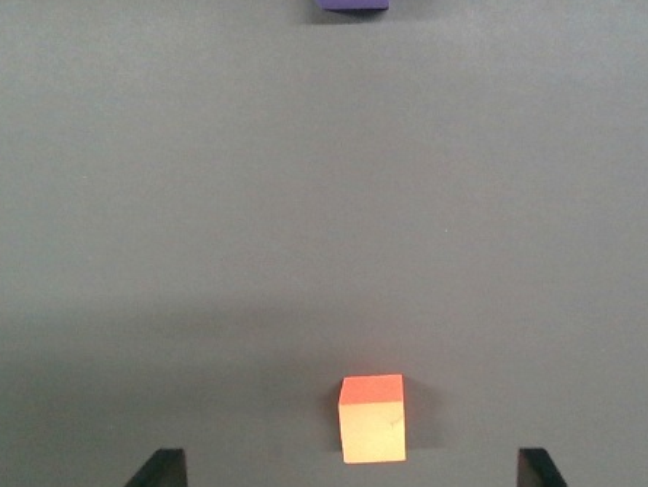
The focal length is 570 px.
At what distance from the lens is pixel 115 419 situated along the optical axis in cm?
62.6

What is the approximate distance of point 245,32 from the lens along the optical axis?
529 mm

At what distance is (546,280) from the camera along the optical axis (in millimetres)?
537

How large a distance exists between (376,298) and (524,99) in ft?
0.772

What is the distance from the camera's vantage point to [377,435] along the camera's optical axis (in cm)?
53.1

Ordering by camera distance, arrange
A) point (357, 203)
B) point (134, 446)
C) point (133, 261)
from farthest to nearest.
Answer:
point (134, 446), point (133, 261), point (357, 203)

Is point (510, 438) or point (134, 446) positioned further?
point (134, 446)

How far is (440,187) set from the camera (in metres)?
0.533

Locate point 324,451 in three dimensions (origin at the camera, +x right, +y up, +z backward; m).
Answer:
(0.001, -0.225, -0.604)

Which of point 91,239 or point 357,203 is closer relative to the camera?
point 357,203

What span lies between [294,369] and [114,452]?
0.229 metres

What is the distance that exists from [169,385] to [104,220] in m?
0.184

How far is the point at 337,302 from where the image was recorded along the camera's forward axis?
0.569 m

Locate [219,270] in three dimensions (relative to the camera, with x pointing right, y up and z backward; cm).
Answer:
(-10.4, -2.8, -57.7)

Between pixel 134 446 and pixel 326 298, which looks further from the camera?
pixel 134 446

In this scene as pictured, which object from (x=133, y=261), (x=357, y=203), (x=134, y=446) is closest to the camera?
(x=357, y=203)

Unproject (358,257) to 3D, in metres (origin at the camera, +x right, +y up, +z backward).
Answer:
(0.035, -0.014, -0.557)

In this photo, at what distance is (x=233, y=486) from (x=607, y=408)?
0.414m

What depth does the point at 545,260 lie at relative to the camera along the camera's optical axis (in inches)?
21.01

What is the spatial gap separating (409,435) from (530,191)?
283 millimetres

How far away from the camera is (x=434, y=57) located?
20.14 inches

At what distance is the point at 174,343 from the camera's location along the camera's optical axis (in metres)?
0.600

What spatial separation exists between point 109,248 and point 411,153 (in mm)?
315
